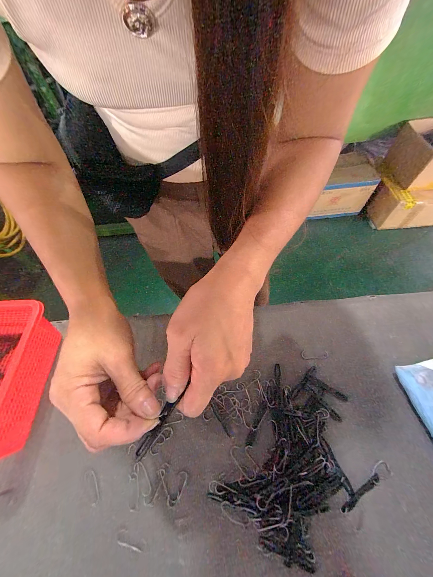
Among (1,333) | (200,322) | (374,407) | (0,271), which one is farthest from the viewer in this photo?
(0,271)

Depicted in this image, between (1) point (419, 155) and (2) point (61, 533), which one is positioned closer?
(2) point (61, 533)

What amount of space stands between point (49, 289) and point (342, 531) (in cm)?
148.4

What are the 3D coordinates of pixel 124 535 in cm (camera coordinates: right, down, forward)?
(-12.3, 32.9, 28.8)

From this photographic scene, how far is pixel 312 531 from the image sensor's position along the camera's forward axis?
0.272 meters

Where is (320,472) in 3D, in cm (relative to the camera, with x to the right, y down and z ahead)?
(14.3, 25.4, 29.8)

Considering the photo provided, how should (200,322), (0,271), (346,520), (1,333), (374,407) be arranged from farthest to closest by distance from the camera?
(0,271), (1,333), (374,407), (346,520), (200,322)

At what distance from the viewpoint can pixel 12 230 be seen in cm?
110.5

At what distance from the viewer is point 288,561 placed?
263 millimetres

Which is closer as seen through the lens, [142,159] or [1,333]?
[142,159]

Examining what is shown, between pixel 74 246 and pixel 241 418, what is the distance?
0.333 metres

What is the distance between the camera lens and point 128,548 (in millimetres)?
281

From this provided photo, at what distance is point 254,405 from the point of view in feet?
1.156

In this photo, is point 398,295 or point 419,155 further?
point 419,155

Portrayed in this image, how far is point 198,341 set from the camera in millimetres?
151

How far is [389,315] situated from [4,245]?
155.2 cm

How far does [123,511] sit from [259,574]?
18.9cm

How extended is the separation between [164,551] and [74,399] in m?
0.293

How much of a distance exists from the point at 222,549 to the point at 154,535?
0.091 metres

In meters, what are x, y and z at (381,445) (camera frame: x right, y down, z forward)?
(0.239, 0.228, 0.314)

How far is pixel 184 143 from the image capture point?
29.7 centimetres

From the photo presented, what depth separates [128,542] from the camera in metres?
0.284

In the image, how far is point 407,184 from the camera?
1163 mm
